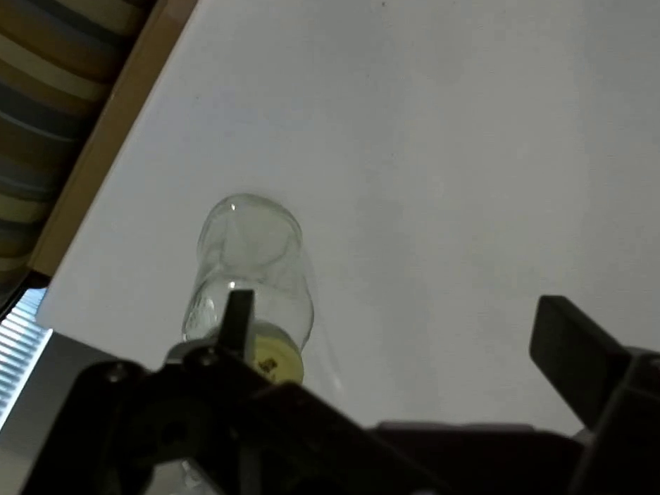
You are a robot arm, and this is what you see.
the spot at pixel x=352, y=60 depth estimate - 38.5 cm
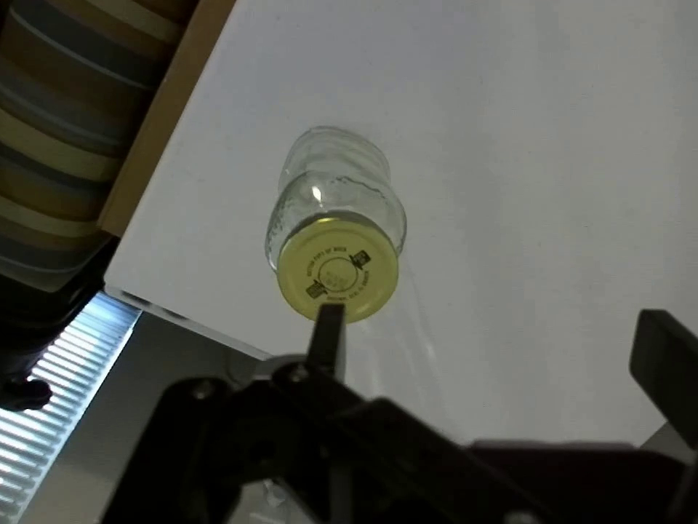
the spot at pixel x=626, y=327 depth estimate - 52.6 cm
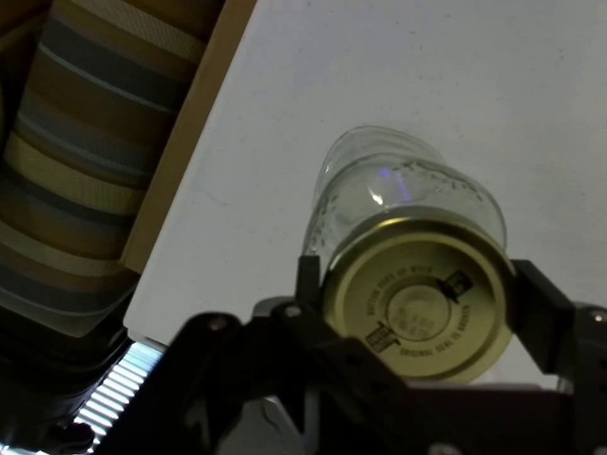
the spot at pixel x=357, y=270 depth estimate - 14.8 cm
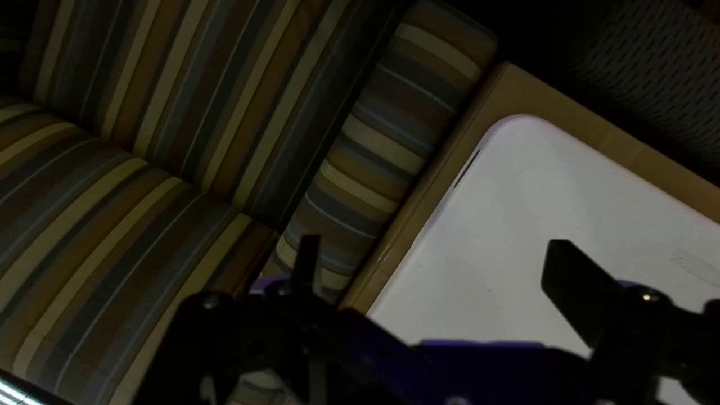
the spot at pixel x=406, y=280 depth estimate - 53.7 cm
